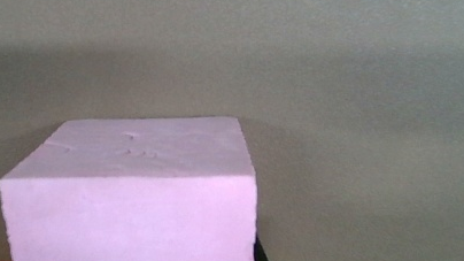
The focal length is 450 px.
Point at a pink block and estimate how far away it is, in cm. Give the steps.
Position in the image: (129, 215)
Edge pixels: (8, 233), (255, 233)
Size in the image = 255 - 8 = 247 px
Real size ~ 6.1 cm
Depth = focal length * real size / size in the image = 450 * 6.1 / 247 = 11.1 cm
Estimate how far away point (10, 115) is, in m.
0.166
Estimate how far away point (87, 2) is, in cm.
15.9
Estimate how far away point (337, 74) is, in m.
0.162
